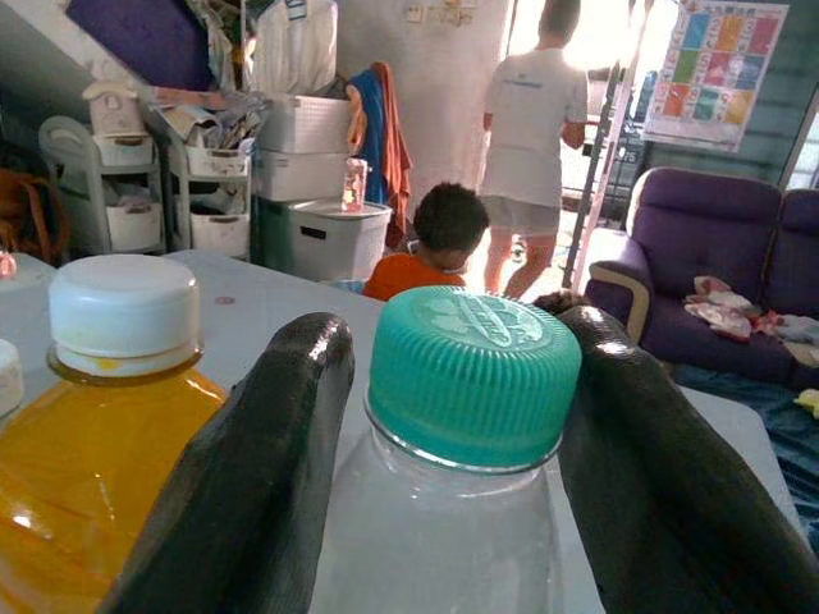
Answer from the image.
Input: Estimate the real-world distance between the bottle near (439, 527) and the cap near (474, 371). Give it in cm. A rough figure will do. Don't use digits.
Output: three centimetres
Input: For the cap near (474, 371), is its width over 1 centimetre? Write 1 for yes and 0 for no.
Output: 1
